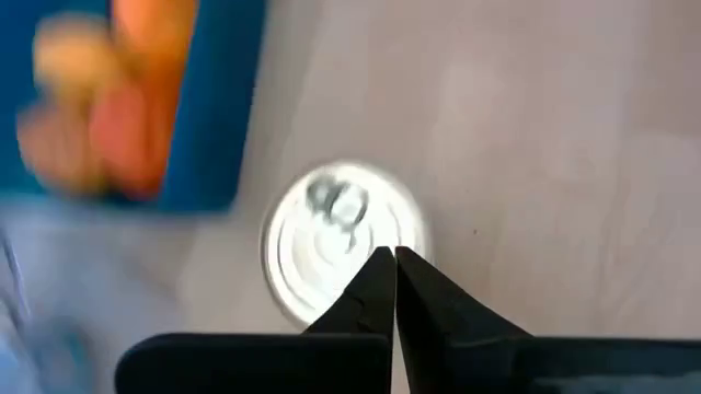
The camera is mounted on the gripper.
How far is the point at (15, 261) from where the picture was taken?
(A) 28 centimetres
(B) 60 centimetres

A

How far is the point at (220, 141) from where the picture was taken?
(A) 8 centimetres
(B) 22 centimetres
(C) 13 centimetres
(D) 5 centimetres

B

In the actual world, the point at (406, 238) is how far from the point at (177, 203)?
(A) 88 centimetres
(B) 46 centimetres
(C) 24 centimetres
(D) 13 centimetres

D

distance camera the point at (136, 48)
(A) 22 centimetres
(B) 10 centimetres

A

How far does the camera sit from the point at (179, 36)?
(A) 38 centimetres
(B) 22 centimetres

B

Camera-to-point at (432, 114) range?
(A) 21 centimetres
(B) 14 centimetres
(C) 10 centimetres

A

